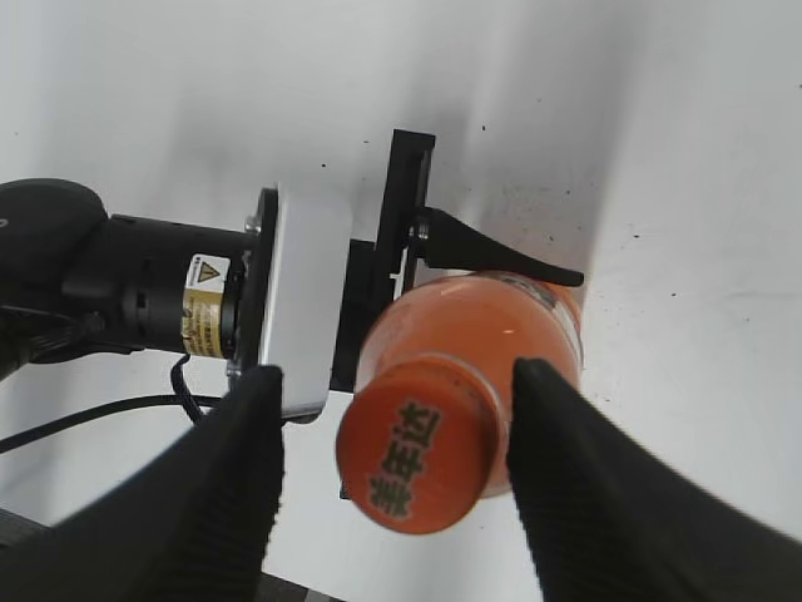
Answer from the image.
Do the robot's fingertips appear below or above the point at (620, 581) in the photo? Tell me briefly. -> The robot's fingertips appear above the point at (620, 581) in the photo.
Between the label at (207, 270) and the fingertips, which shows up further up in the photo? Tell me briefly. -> The label at (207, 270) is further up in the photo.
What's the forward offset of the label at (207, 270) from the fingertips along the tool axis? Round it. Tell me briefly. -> 0.12 m forward.
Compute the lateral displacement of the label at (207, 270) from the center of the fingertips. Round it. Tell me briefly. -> For the label at (207, 270): 0.07 m left.
